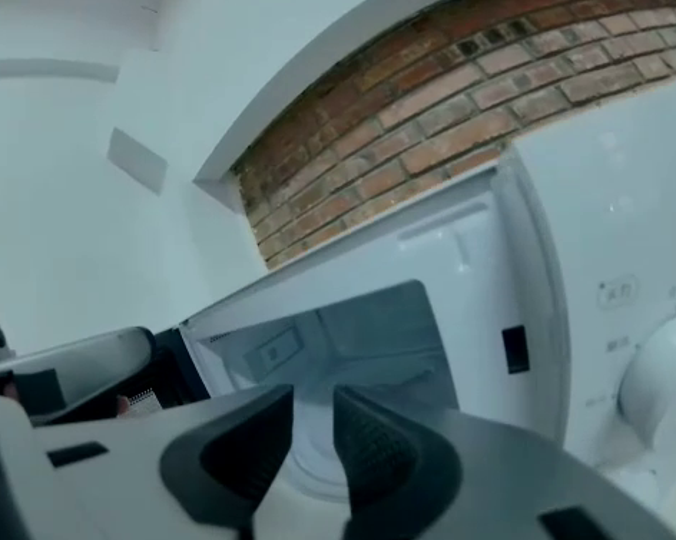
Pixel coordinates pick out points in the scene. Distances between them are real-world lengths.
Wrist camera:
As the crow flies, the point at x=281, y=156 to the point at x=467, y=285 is 61 cm.
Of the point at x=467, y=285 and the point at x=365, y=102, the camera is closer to the point at x=467, y=285.
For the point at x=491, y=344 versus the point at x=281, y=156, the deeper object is the point at x=281, y=156.
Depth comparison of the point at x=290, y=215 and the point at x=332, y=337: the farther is the point at x=290, y=215.
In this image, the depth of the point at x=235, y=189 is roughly 65 cm.
